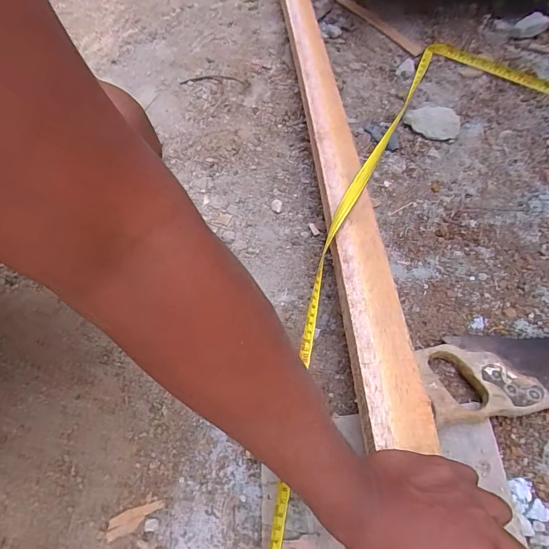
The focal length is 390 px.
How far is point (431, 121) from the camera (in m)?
0.688
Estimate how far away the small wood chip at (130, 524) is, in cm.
38.7
